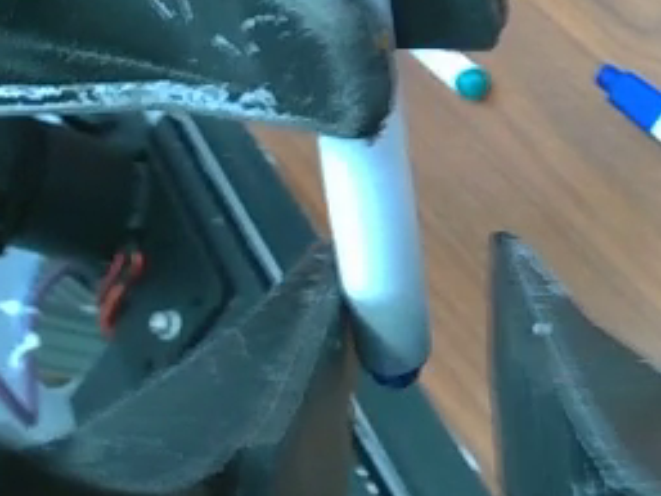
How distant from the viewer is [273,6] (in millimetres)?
90

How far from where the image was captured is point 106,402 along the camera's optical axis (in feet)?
1.65

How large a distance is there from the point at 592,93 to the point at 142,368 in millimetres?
246

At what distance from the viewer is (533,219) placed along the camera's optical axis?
355mm

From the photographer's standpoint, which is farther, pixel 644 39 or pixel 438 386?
pixel 438 386

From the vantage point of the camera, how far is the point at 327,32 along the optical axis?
0.09 meters

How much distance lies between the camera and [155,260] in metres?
0.49

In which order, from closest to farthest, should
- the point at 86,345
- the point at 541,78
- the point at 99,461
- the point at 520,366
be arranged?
1. the point at 99,461
2. the point at 520,366
3. the point at 541,78
4. the point at 86,345

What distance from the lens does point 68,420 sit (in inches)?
20.73

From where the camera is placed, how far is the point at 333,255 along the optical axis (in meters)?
0.13

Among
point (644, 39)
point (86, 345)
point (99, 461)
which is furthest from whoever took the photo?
point (86, 345)

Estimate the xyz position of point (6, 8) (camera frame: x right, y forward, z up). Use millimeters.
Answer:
(-39, 125, 29)

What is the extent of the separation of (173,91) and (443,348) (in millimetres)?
276

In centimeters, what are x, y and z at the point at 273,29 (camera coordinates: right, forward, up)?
(-0.5, 9.2, 2.0)

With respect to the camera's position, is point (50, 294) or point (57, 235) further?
point (50, 294)

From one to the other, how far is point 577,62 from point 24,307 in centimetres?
35.2

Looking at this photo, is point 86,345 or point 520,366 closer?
point 520,366

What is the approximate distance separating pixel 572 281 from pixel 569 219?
2.2cm

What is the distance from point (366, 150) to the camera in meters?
0.10

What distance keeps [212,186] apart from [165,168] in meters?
0.03

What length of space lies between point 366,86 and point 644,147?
25.9 centimetres

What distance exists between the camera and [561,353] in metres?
0.10

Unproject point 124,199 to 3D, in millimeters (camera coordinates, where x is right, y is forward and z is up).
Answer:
(-98, 499, 25)
